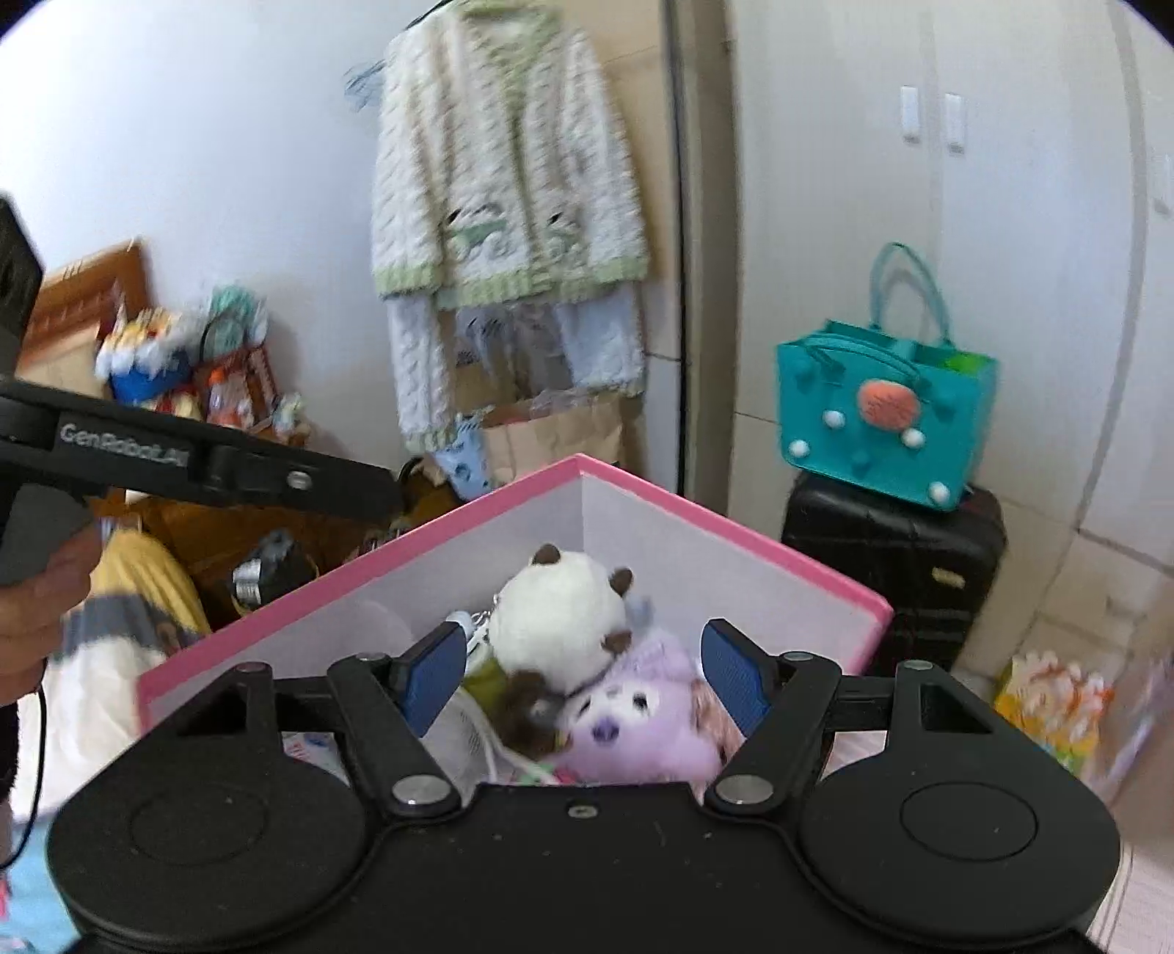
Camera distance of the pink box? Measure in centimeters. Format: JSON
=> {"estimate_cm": 29.8}
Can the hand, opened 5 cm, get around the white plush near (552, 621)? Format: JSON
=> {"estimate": false}
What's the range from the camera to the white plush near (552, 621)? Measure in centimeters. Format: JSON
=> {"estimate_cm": 28.4}
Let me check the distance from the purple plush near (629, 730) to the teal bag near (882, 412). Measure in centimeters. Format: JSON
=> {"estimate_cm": 58.9}
